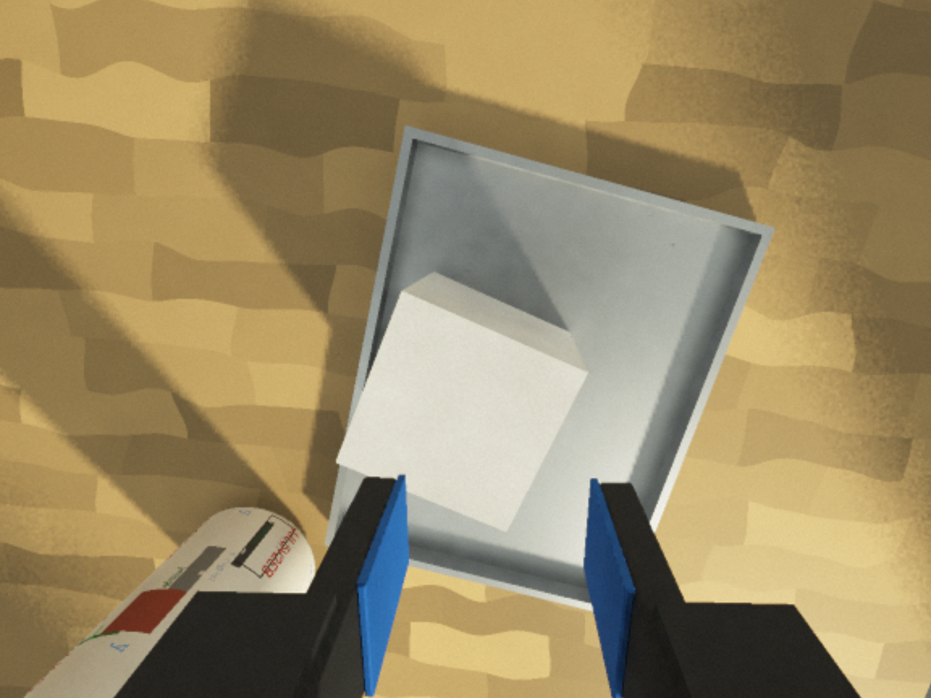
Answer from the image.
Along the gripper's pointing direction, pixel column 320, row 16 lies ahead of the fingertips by 12.1 cm.
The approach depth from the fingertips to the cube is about 5.7 cm.
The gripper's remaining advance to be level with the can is 4.2 cm.
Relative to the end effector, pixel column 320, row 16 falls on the left.
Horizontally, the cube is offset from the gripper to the left.
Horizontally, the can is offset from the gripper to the left.
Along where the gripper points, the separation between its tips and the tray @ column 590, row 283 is 11.2 cm.
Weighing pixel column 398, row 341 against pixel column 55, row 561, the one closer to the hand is pixel column 398, row 341.
